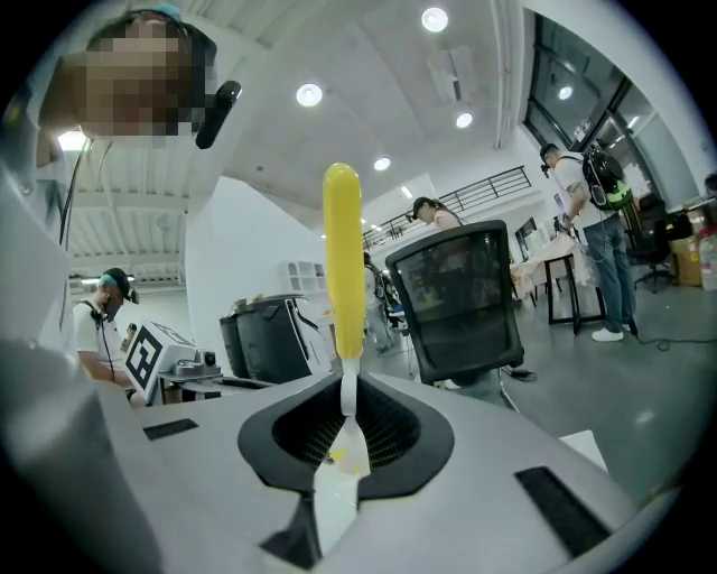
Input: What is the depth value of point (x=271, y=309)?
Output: Roughly 4.2 ft.
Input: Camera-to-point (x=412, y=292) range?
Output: It's about 2.2 ft away.
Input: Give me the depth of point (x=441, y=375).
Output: Roughly 2.0 ft from the viewpoint.
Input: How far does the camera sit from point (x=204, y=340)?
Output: Looks like 4.0 ft.
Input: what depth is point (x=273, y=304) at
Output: About 4.4 ft from the camera.
